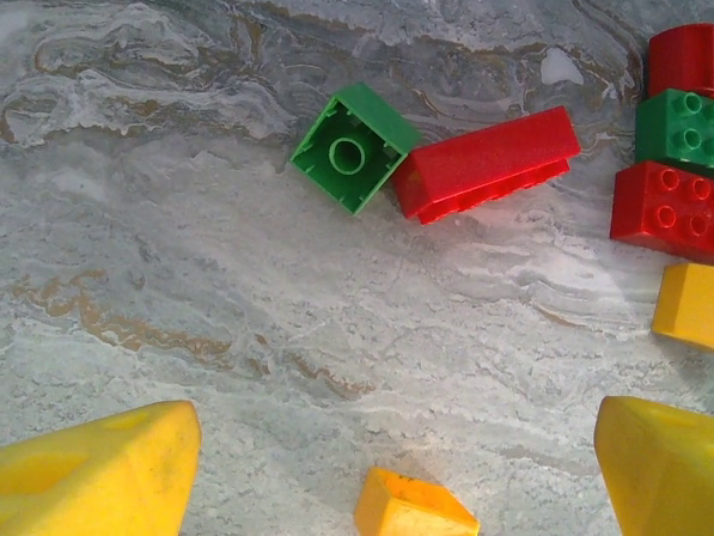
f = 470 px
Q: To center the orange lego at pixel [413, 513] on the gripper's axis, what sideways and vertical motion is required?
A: Move 0.006m right and 0.063m down.
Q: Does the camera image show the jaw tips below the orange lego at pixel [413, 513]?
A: No.
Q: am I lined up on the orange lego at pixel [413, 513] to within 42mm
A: No
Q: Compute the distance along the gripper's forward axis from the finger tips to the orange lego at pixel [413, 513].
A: It's 0.025m.
